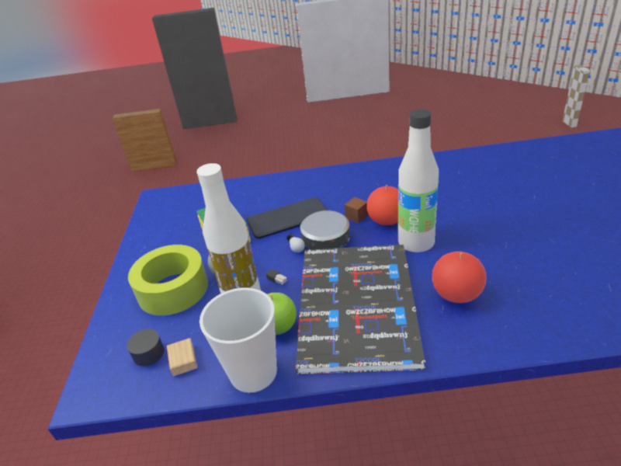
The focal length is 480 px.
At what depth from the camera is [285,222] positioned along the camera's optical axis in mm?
900

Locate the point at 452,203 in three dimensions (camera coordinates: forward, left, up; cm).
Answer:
(90.5, -26.5, 5.4)

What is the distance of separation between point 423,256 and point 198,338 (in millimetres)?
378

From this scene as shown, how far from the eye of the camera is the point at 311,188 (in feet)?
3.288

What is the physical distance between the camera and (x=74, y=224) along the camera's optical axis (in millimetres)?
2589

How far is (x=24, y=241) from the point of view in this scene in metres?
2.508

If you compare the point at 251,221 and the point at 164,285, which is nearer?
the point at 164,285

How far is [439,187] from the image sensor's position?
0.953 metres

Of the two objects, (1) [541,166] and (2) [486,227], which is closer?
(2) [486,227]

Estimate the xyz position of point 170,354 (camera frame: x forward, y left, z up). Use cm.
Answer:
(66.1, 19.1, -16.6)

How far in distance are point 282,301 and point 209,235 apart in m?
0.135

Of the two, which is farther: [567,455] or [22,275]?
[22,275]

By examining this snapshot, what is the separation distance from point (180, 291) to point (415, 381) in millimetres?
365

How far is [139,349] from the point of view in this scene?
26.08 inches

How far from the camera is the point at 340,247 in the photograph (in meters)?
0.825

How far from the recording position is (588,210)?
0.846 metres

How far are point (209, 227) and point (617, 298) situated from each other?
0.577 metres

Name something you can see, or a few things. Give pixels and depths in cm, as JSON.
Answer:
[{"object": "block", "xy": [182, 356], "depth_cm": 65.6}, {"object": "bulb", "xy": [296, 243], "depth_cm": 82.2}, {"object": "cap", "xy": [145, 347], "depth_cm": 66.4}, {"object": "can", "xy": [325, 231], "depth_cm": 82.0}]
